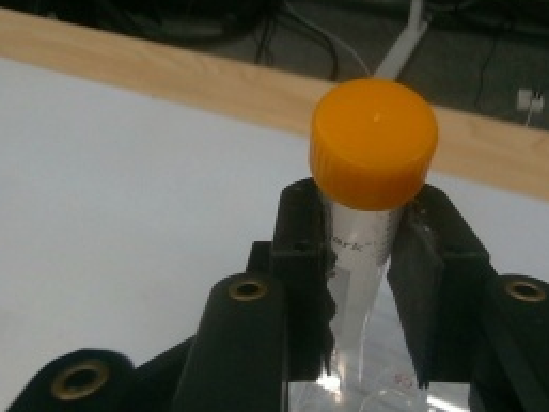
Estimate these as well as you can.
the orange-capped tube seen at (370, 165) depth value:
66 millimetres.
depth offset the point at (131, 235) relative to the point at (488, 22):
-1346 millimetres.
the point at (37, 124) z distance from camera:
357 millimetres.
